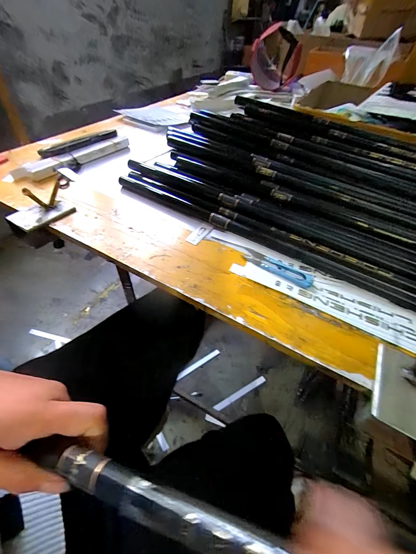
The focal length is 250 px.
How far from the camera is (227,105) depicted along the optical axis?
0.800 metres

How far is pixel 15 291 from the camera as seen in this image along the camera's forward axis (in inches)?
45.50

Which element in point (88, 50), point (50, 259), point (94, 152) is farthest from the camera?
point (88, 50)

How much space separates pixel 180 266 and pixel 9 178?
38.0cm

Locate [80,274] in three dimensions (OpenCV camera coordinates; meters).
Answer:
(-0.632, -0.011, 1.236)

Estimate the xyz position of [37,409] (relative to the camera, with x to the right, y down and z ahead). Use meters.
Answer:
(-0.113, 0.088, 0.166)

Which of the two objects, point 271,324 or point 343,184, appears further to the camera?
point 343,184

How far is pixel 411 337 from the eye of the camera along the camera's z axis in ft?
0.916

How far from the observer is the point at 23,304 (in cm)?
112.0

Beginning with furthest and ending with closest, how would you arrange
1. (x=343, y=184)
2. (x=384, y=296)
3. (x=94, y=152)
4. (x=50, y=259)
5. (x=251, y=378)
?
(x=50, y=259) > (x=251, y=378) > (x=94, y=152) > (x=343, y=184) > (x=384, y=296)

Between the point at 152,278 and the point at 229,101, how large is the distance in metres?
0.746

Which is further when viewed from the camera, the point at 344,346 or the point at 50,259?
the point at 50,259

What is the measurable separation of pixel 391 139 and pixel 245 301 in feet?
1.532

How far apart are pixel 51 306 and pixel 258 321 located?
3.695ft

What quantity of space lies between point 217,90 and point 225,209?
61.4 centimetres

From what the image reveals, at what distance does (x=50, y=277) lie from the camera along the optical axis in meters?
1.227

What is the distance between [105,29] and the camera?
1.456 meters

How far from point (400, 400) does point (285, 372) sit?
75.5 centimetres

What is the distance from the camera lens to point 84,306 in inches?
43.98

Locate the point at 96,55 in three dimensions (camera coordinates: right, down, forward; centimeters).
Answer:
(-65.0, -128.9, 145.5)

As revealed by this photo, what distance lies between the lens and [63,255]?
1.286 metres

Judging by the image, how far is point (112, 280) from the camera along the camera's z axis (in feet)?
3.921

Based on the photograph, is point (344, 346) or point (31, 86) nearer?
point (344, 346)
